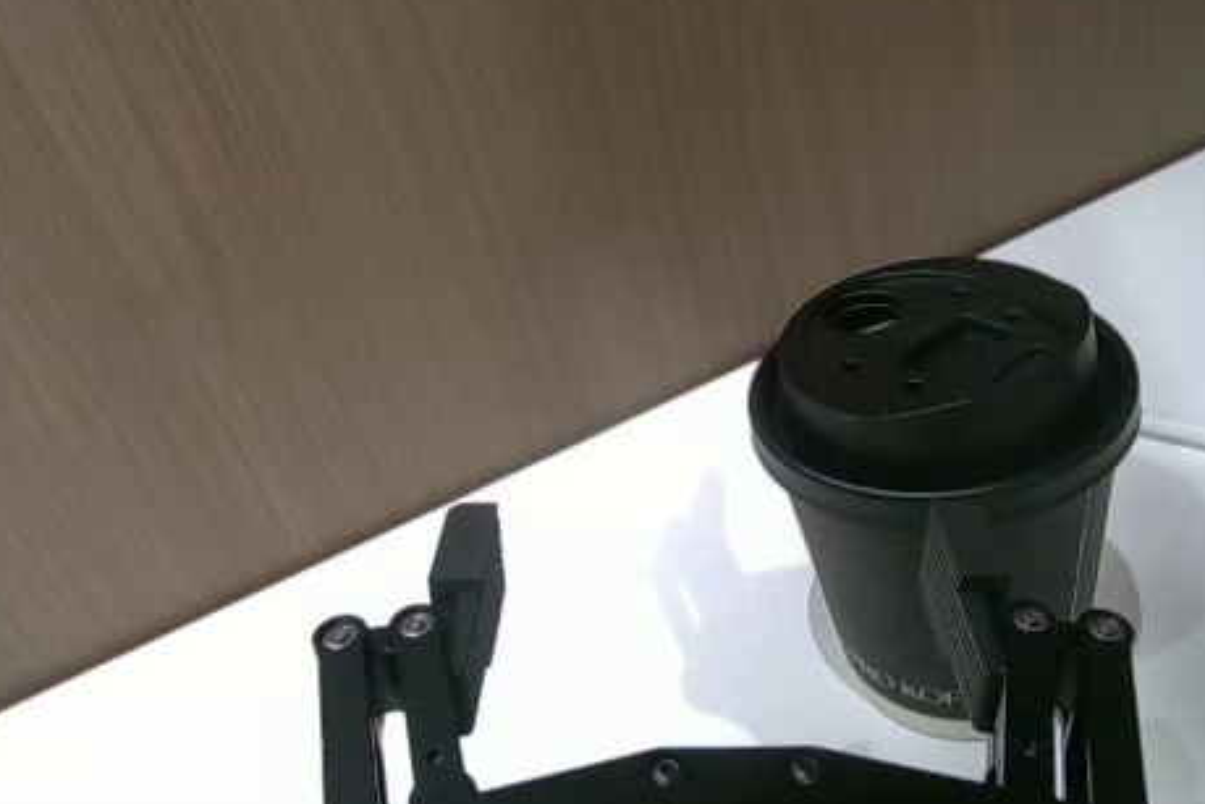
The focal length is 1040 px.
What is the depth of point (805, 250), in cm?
43.6
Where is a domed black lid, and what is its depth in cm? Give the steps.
Position in the image: (936, 378)
Opposite edges: (755, 378), (1135, 378)
Size in pixels = 1135 − 755 = 380 px
Physical size ≈ 8.1 cm
Depth = focal length × physical size ÷ size in pixels = 1040 × 8.1 ÷ 380 = 22.2 cm
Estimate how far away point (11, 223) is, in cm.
29.9
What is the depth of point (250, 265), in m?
0.335
